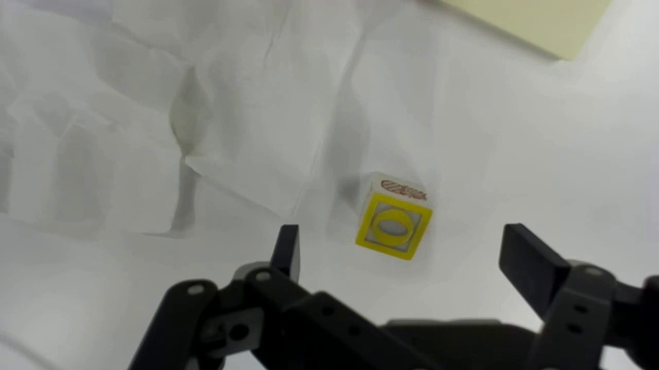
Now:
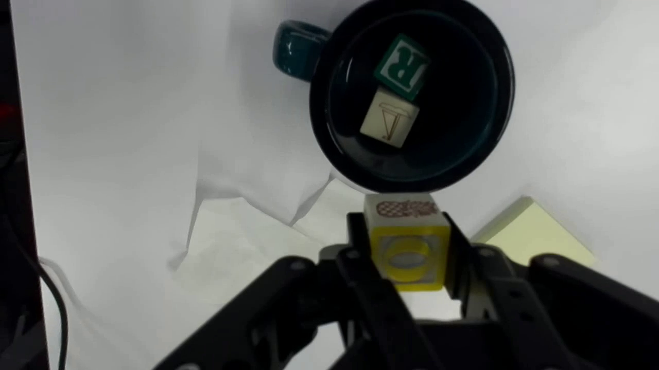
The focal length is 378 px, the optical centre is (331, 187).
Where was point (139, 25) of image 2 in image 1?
out of view
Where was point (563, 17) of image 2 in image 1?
out of view
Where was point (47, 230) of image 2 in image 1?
out of view
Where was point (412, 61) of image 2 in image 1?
out of view
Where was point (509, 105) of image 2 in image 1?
out of view
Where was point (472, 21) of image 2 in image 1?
out of view
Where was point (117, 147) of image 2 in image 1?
out of view
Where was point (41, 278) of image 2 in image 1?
out of view
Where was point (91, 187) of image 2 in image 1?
out of view
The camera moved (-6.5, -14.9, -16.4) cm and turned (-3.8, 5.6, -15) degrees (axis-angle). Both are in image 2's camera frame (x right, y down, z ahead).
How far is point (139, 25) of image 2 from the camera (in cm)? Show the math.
Match in image 1: out of view, so can't triangulate
Depth by eye ≈ 28.1 cm
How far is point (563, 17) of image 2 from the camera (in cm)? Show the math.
Match in image 1: out of view, so can't triangulate
Depth by eye ≈ 25.1 cm
